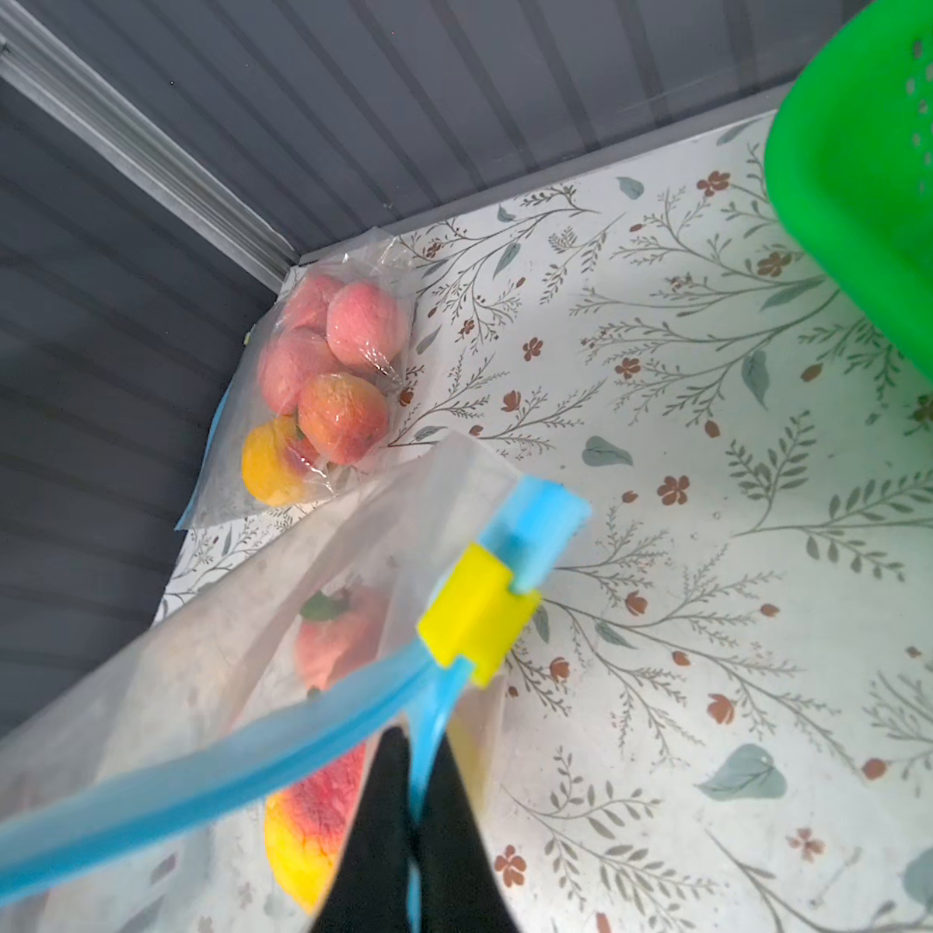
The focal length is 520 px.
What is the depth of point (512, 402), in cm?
37.2
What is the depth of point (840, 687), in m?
0.213
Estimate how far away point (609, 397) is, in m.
0.325
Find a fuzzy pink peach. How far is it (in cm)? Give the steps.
Pixel: (295, 358)
Endpoints: (261, 393), (324, 339)
Apparent size = √((324 - 261)² + (393 - 339)²) = 83 px
Actual size ≈ 6.9 cm
Distance = focal length × actual size / apparent size = 520 × 6.9 / 83 = 43.2 cm
